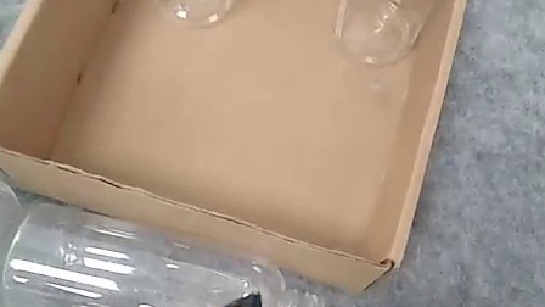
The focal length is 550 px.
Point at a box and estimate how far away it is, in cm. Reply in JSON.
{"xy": [164, 207], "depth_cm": 20.0}
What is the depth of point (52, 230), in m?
0.224
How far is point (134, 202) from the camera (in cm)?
20.6
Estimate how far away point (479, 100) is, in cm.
28.4
